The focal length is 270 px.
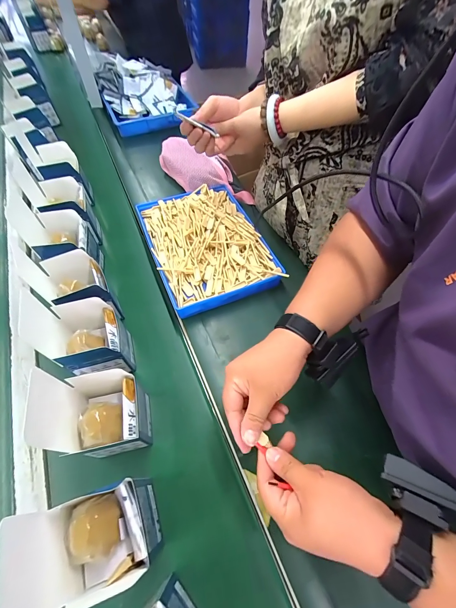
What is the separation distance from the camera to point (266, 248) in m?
0.58

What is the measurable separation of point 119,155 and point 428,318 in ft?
3.02

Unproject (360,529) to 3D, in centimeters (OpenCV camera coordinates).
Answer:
(11.4, 19.3, 23.2)

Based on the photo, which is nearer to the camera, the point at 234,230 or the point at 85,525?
the point at 85,525

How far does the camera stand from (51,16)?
1.37 meters

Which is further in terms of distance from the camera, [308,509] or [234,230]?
[234,230]

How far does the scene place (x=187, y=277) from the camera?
56.1cm

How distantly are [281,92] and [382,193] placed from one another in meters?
0.33

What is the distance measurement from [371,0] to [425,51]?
0.285ft

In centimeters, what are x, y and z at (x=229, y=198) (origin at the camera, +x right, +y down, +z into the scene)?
(0.5, -25.9, 66.7)

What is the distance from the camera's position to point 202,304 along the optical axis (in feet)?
1.66

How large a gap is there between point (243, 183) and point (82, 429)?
1.03 meters

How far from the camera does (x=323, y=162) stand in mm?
468

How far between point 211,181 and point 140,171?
0.25 m

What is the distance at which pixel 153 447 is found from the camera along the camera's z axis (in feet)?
1.34

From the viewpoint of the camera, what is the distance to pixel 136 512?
294 mm

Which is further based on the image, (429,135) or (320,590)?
(320,590)

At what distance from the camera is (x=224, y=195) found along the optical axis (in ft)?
2.19

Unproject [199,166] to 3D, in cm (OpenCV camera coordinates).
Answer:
(-7.0, -34.0, 66.7)

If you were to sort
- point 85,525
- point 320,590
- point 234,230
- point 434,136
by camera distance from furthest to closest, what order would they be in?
point 234,230 → point 320,590 → point 85,525 → point 434,136

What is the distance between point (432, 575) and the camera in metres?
0.20

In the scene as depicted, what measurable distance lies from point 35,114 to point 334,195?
0.83 meters

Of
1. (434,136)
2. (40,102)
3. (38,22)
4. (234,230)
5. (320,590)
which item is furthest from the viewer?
(38,22)
